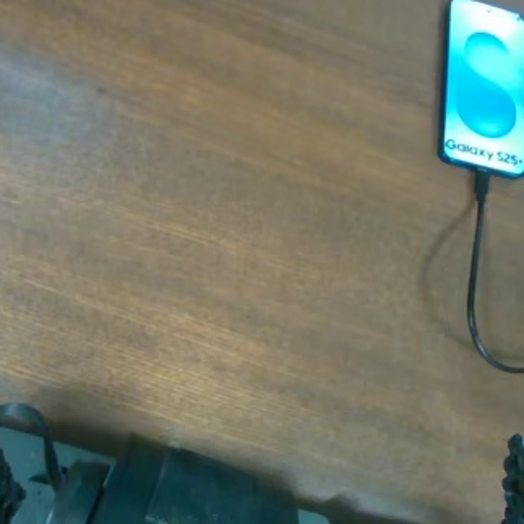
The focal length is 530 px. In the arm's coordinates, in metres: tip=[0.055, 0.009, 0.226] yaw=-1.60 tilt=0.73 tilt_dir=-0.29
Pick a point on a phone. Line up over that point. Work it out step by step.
Phone: pixel (484, 68)
Spot straight below the gripper: (170, 434)
Offset right in the image ≈ 0.242 m
Offset up in the image ≈ 0.296 m
Image right, in the arm's axes = (cos(yaw), sin(yaw)) = (cos(-1.60), sin(-1.60)) = (-0.029, -1.000)
Image up, in the arm's axes = (-sin(yaw), cos(yaw)) = (1.000, -0.029)
Move = offset right × image right + offset up × image up = 0.242 × (-0.029, -1.000) + 0.296 × (1.000, -0.029) = (0.289, -0.251) m
Target = tip + move = (0.055, 0.009) + (0.289, -0.251) = (0.344, -0.242) m
Length of the move = √(0.289² + (-0.251)²) = 0.383 m
Already lined up (within 0.02 m)? 0.383 ≥ 0.02, so no
